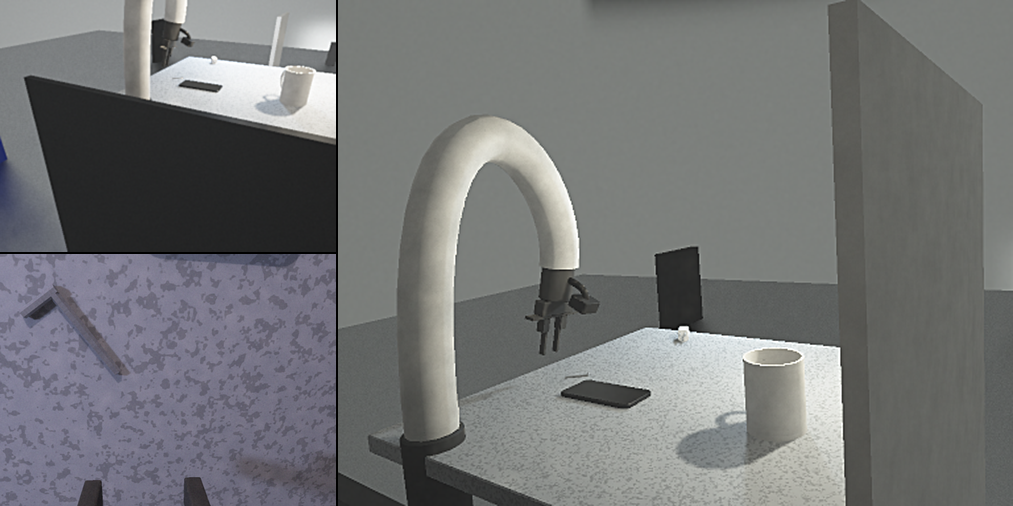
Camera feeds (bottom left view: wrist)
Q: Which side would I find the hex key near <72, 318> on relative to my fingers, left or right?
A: That's left.
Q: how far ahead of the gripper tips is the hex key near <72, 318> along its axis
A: That'd be 3.3 cm.
